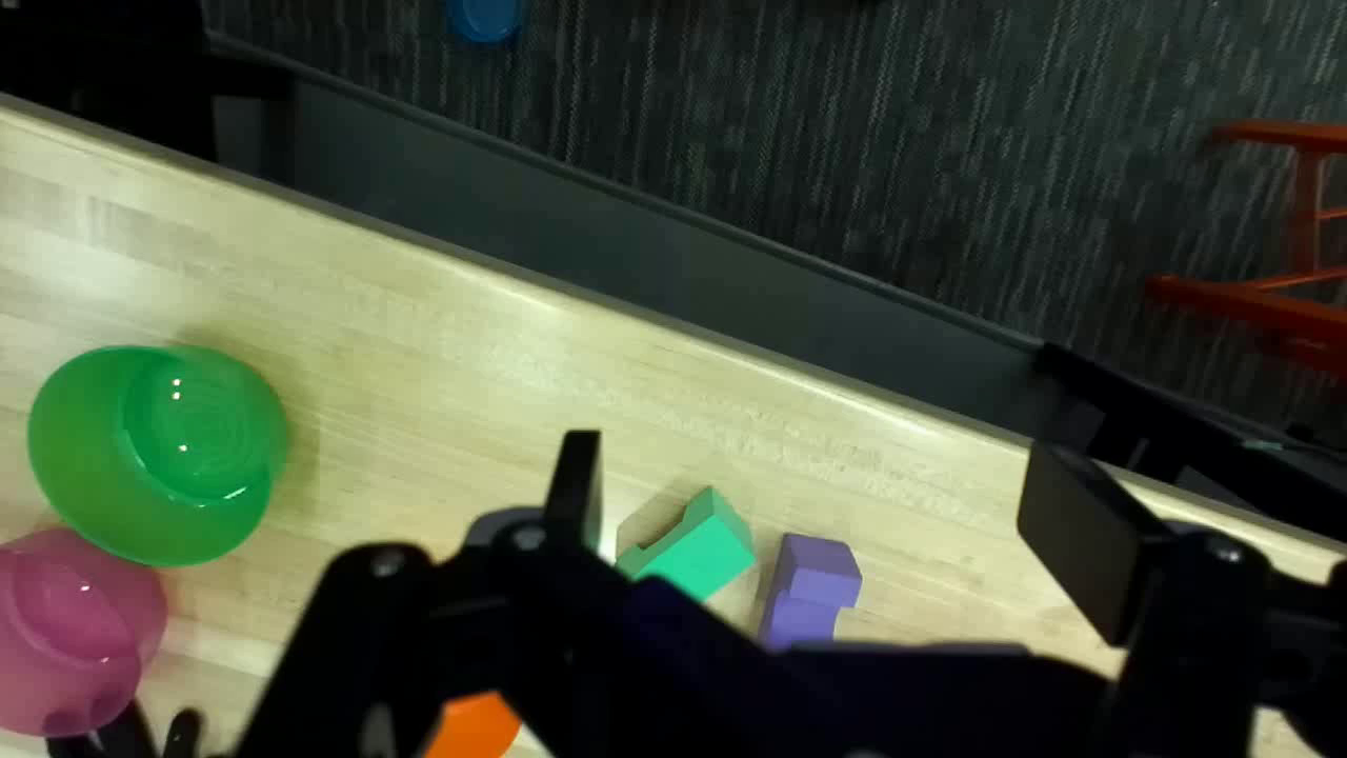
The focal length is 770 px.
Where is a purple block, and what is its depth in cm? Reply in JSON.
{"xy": [811, 582], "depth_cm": 41.4}
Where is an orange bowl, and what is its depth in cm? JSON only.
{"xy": [477, 722], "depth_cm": 47.7}
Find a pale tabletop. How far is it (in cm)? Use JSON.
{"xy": [421, 364], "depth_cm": 42.6}
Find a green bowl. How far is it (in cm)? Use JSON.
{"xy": [158, 454], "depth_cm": 43.4}
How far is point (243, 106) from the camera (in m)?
1.296
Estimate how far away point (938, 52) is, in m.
1.318
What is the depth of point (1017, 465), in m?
0.436
